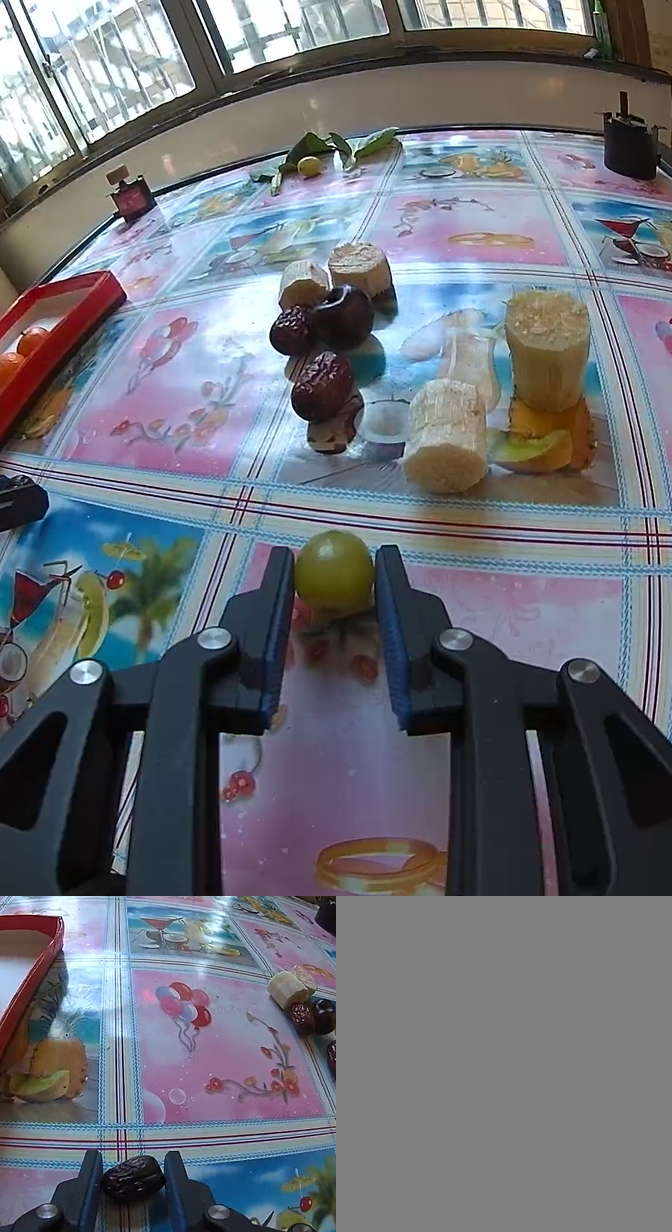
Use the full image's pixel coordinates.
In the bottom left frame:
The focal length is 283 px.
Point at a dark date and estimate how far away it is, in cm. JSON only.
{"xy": [133, 1176], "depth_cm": 10.8}
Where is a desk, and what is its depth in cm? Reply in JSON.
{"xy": [227, 1069], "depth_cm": 15.7}
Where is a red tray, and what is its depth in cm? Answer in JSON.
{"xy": [8, 1033], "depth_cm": 13.4}
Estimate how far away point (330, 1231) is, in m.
0.110
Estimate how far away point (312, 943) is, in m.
0.296
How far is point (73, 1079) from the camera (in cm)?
14.4
